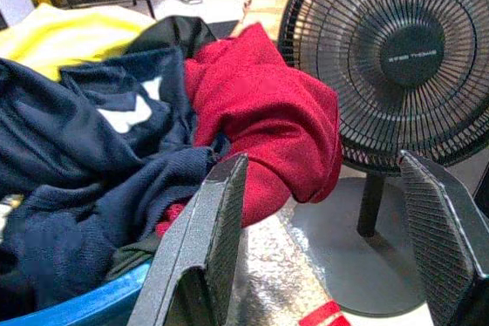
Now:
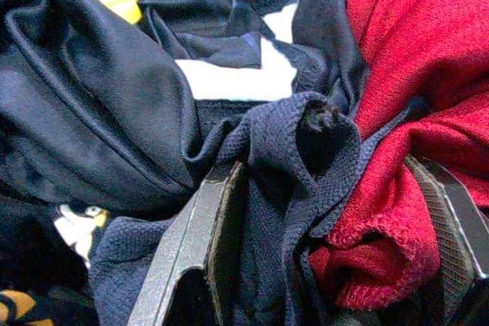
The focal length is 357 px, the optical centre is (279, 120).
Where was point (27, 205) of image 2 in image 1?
out of view
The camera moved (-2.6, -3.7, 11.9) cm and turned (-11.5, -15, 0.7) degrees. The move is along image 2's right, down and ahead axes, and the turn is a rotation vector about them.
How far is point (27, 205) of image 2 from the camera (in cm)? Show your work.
Match in image 1: out of view, so can't triangulate
Estimated depth ≈ 14.0 cm
